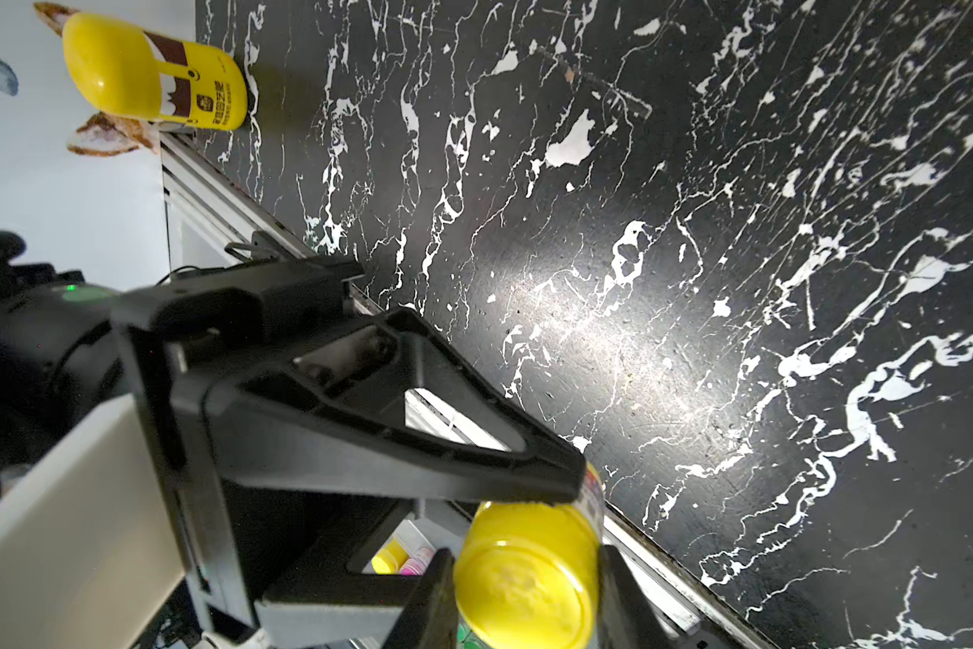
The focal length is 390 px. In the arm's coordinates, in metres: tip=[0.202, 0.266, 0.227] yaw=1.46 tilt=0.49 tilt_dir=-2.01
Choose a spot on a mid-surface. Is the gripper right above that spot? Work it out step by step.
Mid-surface: pixel (740, 220)
Going straight down, the gripper lands at: (534, 567)
Gap right in the picture ~ 0.032 m
Gap up in the picture ~ 0.072 m
Picture right, in the arm's axes = (cos(yaw), sin(yaw)) = (cos(1.46), sin(1.46)) = (0.111, 0.994)
Picture up, in the arm's axes = (-sin(yaw), cos(yaw)) = (-0.994, 0.111)
Move = gap right * picture right + gap up * picture up = 0.032 * (0.111, 0.994) + 0.072 * (-0.994, 0.111) = (-0.068, 0.040) m
Target = tip + move = (0.202, 0.266) + (-0.068, 0.040) = (0.134, 0.306) m
Distance to move = sqrt((-0.068)**2 + 0.040**2) = 0.079 m
Lined up (within 0.02 m)? 0.079 >= 0.02, so no
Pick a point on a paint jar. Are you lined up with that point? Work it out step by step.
Paint jar: pixel (526, 567)
Going straight down, the gripper lands at: (534, 567)
Gap right in the picture ~ 0.004 m
Gap up in the picture ~ 0.012 m
Picture right, in the arm's axes = (cos(yaw), sin(yaw)) = (cos(1.46), sin(1.46)) = (0.111, 0.994)
Picture up, in the arm's axes = (-sin(yaw), cos(yaw)) = (-0.994, 0.111)
Move = gap right * picture right + gap up * picture up = 0.004 * (0.111, 0.994) + 0.012 * (-0.994, 0.111) = (-0.011, 0.005) m
Target = tip + move = (0.202, 0.266) + (-0.011, 0.005) = (0.191, 0.271) m
Distance to move = sqrt((-0.011)**2 + 0.005**2) = 0.012 m
Lined up (within 0.02 m)? 0.012 < 0.02, so yes
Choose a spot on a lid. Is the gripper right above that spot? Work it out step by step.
Lid: pixel (522, 604)
Going straight down, the gripper lands at: (534, 567)
Gap right in the picture ~ 0.004 m
Gap up in the picture ~ 0.003 m
Picture right, in the arm's axes = (cos(yaw), sin(yaw)) = (cos(1.46), sin(1.46)) = (0.111, 0.994)
Picture up, in the arm's axes = (-sin(yaw), cos(yaw)) = (-0.994, 0.111)
Move = gap right * picture right + gap up * picture up = 0.004 * (0.111, 0.994) + 0.003 * (-0.994, 0.111) = (-0.003, 0.004) m
Target = tip + move = (0.202, 0.266) + (-0.003, 0.004) = (0.199, 0.270) m
Distance to move = sqrt((-0.003)**2 + 0.004**2) = 0.005 m
Lined up (within 0.02 m)? 0.005 < 0.02, so yes
